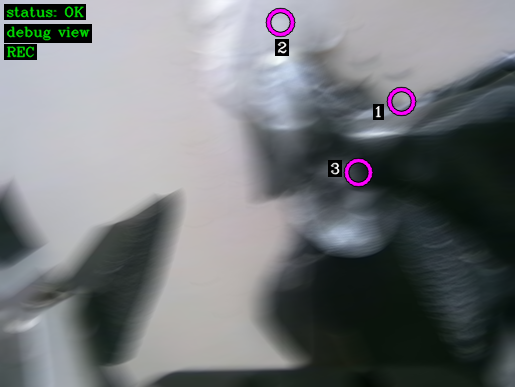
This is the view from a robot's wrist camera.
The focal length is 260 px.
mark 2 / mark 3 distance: 0.077 m
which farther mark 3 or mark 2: Mark 2
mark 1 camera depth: 0.127 m
